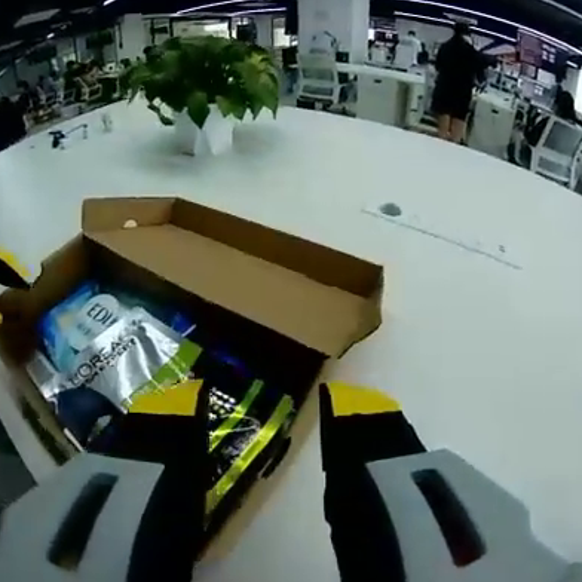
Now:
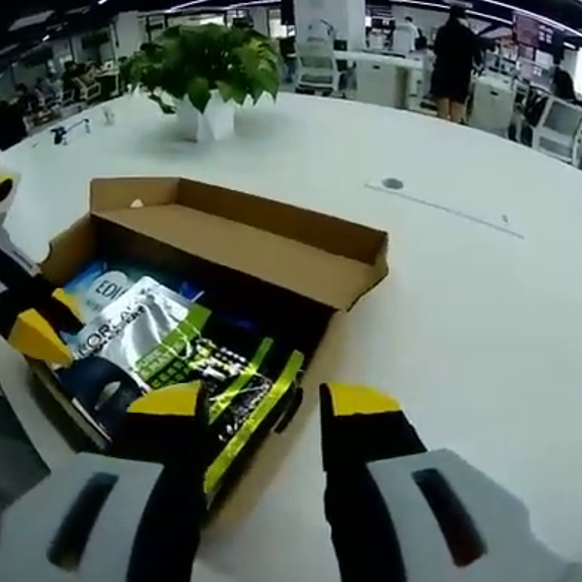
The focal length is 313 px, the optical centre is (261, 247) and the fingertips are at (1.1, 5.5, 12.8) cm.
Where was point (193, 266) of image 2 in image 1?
[185, 299]
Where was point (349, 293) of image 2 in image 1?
[341, 338]
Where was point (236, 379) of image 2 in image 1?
[226, 420]
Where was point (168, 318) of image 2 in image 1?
[159, 352]
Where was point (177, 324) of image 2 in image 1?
[168, 359]
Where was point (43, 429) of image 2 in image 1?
[35, 450]
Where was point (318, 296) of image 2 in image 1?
[310, 341]
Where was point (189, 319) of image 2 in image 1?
[179, 356]
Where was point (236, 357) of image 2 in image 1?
[225, 398]
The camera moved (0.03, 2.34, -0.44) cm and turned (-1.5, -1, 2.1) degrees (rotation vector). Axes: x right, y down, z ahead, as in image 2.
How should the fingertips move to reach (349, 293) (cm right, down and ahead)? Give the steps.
In image 1: (341, 338)
Lens distortion: small
With the camera's turn undone = (341, 338) rotated by (1.5, 1, -2.1) degrees = (349, 327)
Parallax in y = 327 - 293 = 34 px
Pixels from centre = 327 - 247 = 80 px
Depth = (focal length * move down - pixels from centre * move ahead) / parallax = (313 * 2.34 - 80 * (-0.44)) / 34 = (732.42 - (-35.2)) / 34 = 767.62 / 34 = 22.6 cm
Right of the camera ~ 6.6 cm
Down from the camera ~ 3.5 cm
Offset = (right, down, depth) - fingertips = (6.6, 3.5, 22.6) - (1.1, 5.5, 12.8) = (5.5, -2.0, 9.8) cm
If I closed now, would that point be between the fingertips? no
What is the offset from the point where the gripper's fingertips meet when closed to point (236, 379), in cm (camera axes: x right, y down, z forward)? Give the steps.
In image 1: (226, 420)
Lens distortion: too large to triangulate
Depth ~ 18.4 cm
Right of the camera ~ -1.5 cm
Down from the camera ~ 8.3 cm
Offset = (right, down, depth) - fingertips = (-1.5, 8.3, 18.4) - (1.1, 5.5, 12.8) = (-2.6, 2.8, 5.6) cm
If I closed now, would that point be between the fingertips? no
